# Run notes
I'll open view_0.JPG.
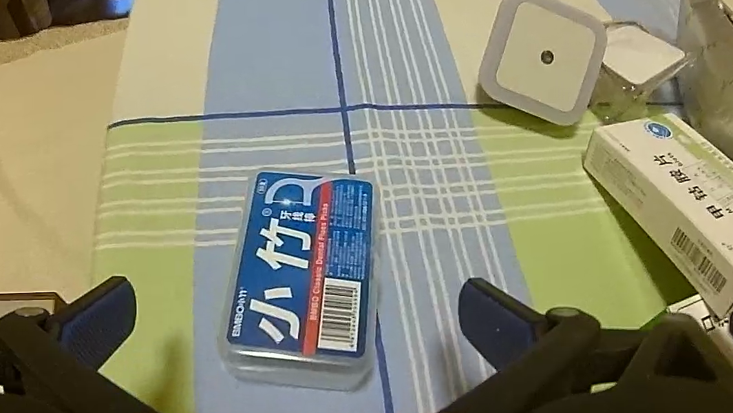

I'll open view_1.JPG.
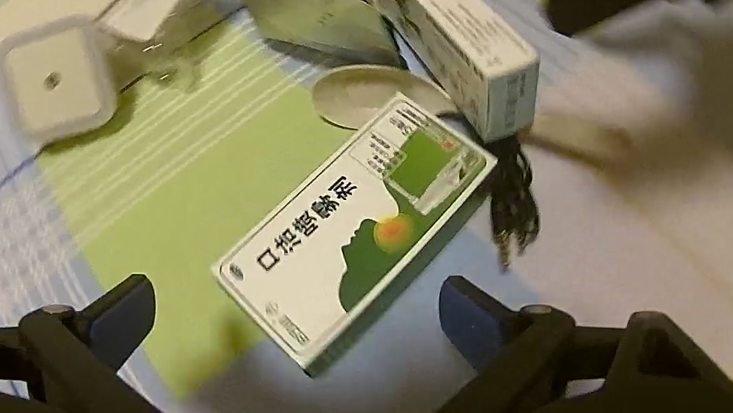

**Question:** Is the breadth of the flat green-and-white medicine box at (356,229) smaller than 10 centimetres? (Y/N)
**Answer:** Y

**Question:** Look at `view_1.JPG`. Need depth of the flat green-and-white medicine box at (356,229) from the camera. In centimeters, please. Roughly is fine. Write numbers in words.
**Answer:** twenty centimetres

